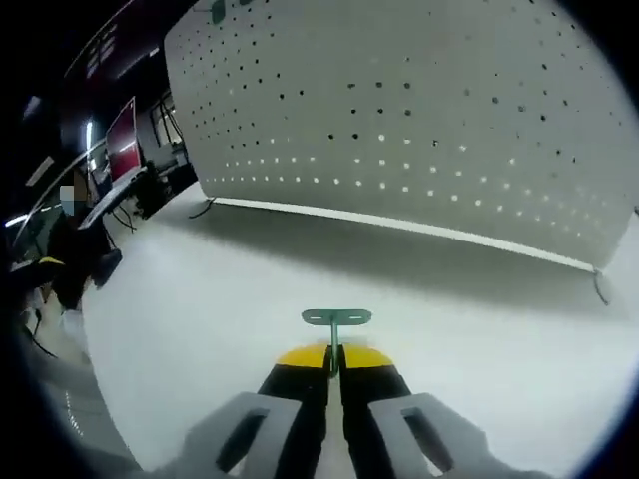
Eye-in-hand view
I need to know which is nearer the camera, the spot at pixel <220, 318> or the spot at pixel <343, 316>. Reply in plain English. Comparing the spot at pixel <220, 318> and the spot at pixel <343, 316>, the smaller distance from the camera belongs to the spot at pixel <343, 316>.
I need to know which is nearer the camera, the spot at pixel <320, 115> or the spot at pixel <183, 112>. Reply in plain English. Comparing the spot at pixel <320, 115> and the spot at pixel <183, 112>, the smaller distance from the camera belongs to the spot at pixel <320, 115>.
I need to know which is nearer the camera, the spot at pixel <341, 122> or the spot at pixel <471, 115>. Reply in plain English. Comparing the spot at pixel <341, 122> and the spot at pixel <471, 115>, the smaller distance from the camera belongs to the spot at pixel <471, 115>.
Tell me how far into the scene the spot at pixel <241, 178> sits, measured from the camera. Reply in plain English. The camera is separated from the spot at pixel <241, 178> by 28.8 cm.
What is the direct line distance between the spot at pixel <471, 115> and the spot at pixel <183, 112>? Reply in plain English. From the spot at pixel <471, 115> to the spot at pixel <183, 112> it is 40.4 cm.
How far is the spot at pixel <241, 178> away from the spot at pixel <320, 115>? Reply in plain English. As the crow flies, the spot at pixel <241, 178> to the spot at pixel <320, 115> is 16.9 cm.
